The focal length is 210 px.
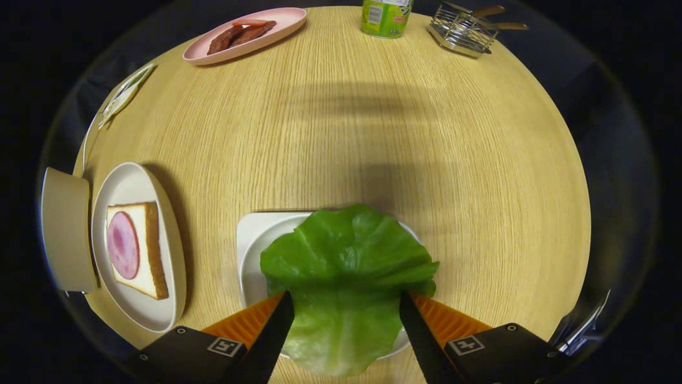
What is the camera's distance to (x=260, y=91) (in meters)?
0.18

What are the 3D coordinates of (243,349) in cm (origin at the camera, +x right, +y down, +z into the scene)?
(-4.2, 7.4, 5.8)

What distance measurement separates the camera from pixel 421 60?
0.19m

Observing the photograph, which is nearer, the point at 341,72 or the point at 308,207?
the point at 308,207

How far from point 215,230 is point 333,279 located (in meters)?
0.11

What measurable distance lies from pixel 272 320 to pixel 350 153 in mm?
145

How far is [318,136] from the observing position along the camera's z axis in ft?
0.56

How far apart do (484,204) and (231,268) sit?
0.22 metres

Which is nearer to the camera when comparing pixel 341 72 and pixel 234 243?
pixel 234 243

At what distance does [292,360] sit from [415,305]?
12.8cm

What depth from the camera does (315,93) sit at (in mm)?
182

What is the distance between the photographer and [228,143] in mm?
172

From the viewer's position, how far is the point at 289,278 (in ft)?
0.42

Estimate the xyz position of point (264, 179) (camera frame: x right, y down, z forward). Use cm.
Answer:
(-6.1, -1.2, 16.3)

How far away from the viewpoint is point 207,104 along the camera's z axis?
186mm

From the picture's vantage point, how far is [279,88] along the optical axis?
0.607 feet

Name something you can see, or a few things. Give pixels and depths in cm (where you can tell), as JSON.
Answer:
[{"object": "small packet", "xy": [125, 91]}, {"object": "beige box", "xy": [65, 228]}, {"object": "pink plate", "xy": [280, 23]}, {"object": "green can", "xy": [388, 2]}, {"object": "green lettuce leaf", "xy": [348, 260], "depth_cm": 12.5}, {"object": "oval white plate", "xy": [122, 183]}]
